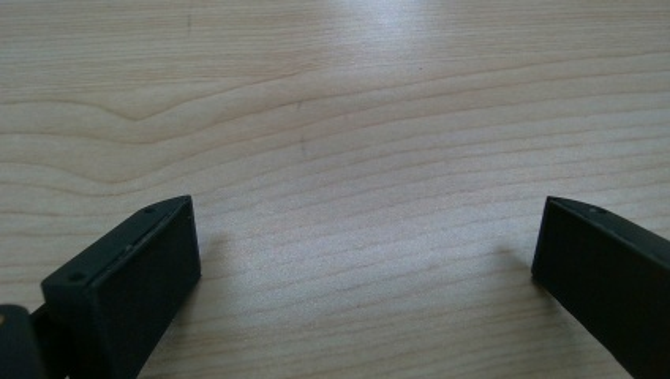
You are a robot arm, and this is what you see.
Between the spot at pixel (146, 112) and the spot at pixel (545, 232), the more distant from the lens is the spot at pixel (146, 112).
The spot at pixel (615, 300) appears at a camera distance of 6.5 cm.
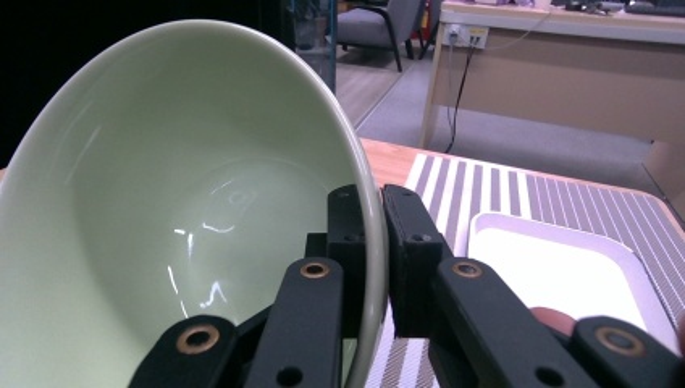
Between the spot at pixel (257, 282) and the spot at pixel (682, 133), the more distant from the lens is the spot at pixel (682, 133).
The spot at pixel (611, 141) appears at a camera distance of 211.4 cm.
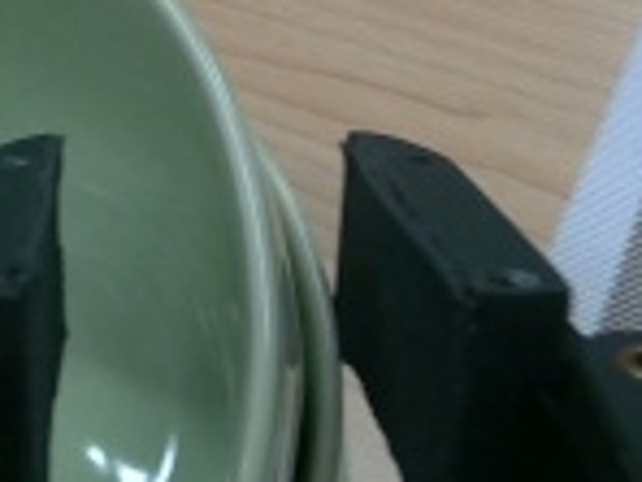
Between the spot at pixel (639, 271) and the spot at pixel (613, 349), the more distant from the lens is the spot at pixel (639, 271).
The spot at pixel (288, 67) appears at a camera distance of 26.0 cm.
